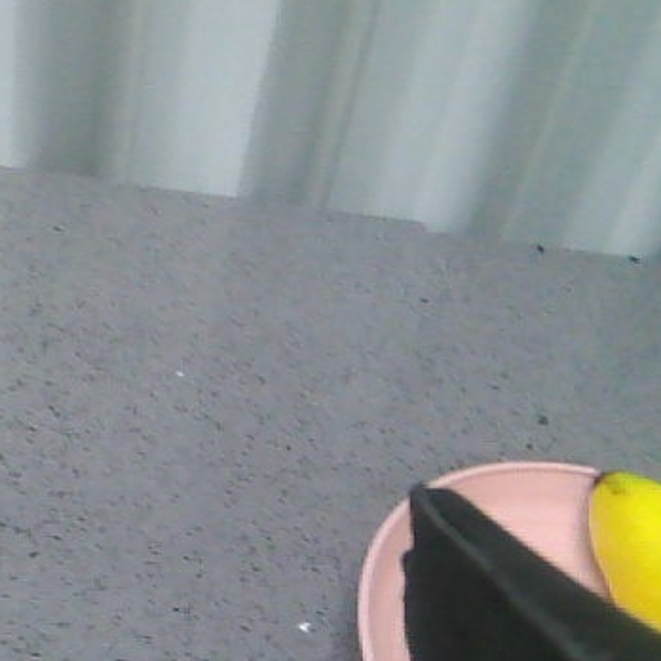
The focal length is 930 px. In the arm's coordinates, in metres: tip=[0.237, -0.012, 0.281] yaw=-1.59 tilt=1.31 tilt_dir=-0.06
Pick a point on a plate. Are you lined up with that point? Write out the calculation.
Plate: at (538, 498)
Where the gripper would land, going straight down: below the picture
Offset right in the picture ≈ 0.175 m
Offset up in the picture ≈ 0.197 m
Picture right, in the arm's axes = (cos(yaw), sin(yaw)) = (cos(-1.59), sin(-1.59)) = (-0.019, -1.000)
Picture up, in the arm's axes = (-sin(yaw), cos(yaw)) = (1.000, -0.019)
Move = offset right × picture right + offset up × picture up = 0.175 × (-0.019, -1.000) + 0.197 × (1.000, -0.019) = (0.194, -0.179) m
Target = tip + move = (0.237, -0.012) + (0.194, -0.179) = (0.431, -0.191) m
Distance to move = √(0.194² + (-0.179)²) = 0.264 m
Lined up (within 0.02 m)? 0.264 ≥ 0.02, so no
